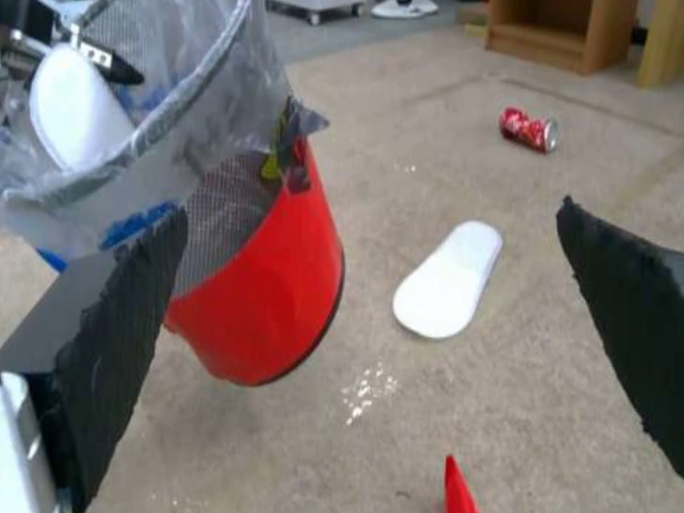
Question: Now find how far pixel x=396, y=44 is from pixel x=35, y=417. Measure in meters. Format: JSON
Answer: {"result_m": 1.90}

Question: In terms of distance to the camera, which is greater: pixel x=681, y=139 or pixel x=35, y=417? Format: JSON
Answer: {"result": "pixel x=681, y=139"}

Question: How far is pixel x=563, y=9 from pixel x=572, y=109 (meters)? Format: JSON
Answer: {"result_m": 0.63}

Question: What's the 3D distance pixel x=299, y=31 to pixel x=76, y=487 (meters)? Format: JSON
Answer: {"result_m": 2.13}

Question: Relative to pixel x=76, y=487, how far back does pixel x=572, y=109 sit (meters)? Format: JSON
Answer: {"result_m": 1.18}

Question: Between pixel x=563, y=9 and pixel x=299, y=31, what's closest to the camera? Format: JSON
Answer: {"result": "pixel x=563, y=9"}

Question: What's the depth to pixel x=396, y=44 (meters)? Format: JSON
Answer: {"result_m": 1.83}

